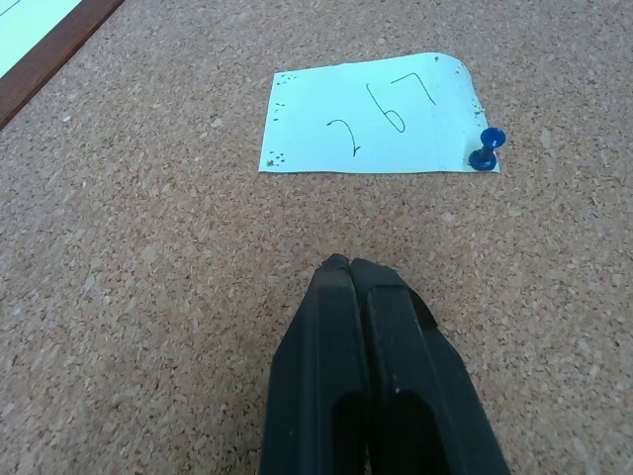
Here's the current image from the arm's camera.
[request] What's the depth to the surface at (522, 224)?
[reply] 11.2cm.
[request] Compute the depth difference, the surface at (338, 257) minus the surface at (526, 456).
[reply] 2.3cm.
[request] How much distance separates the camera from the surface at (404, 34)?
[reply] 15.9cm.
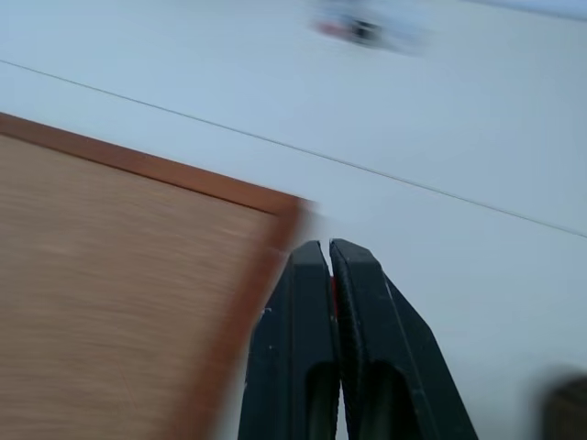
[request] What's the depth to the surface at (119, 417)?
[reply] 14.2cm.
[request] How much distance separates the camera from the surface at (359, 335)?
[reply] 6.3cm.
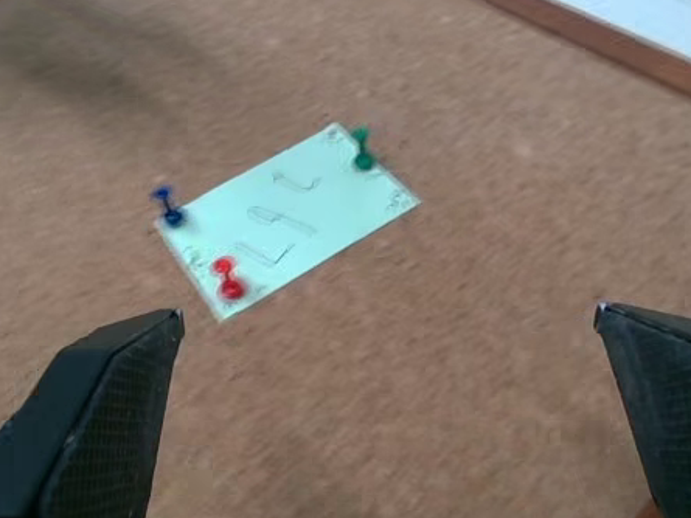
[request] What's the depth to the surface at (58, 89)?
[reply] 25.7cm.
[request] How much distance separates the camera from the surface at (312, 20)?
[reply] 27.2cm.
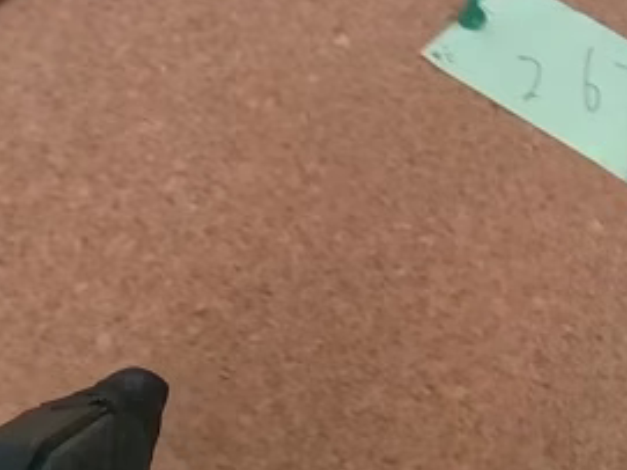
[request] What's the depth to the surface at (526, 221)?
[reply] 22.1cm.
[request] How much distance separates the camera from the surface at (248, 153)?
[reply] 22.5cm.
